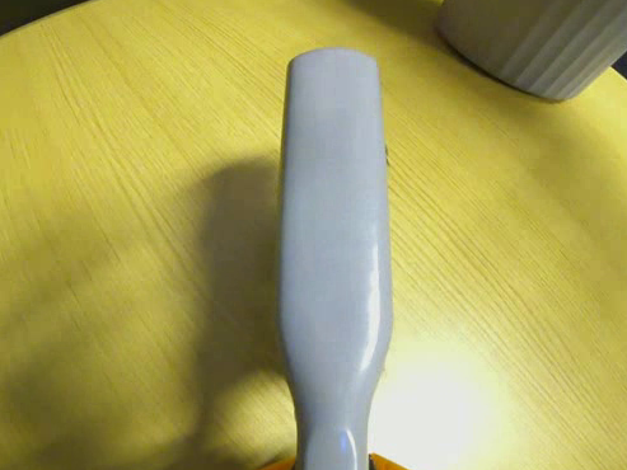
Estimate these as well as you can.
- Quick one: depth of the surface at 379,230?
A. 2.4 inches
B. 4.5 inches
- B
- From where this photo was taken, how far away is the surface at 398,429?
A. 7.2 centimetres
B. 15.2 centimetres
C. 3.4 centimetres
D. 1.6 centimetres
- B
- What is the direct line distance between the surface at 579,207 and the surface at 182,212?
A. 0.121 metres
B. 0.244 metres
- B
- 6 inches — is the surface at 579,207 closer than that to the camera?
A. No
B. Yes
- A
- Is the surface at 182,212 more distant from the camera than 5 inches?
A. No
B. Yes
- B
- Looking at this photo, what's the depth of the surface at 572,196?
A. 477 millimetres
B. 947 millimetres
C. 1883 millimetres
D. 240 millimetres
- D
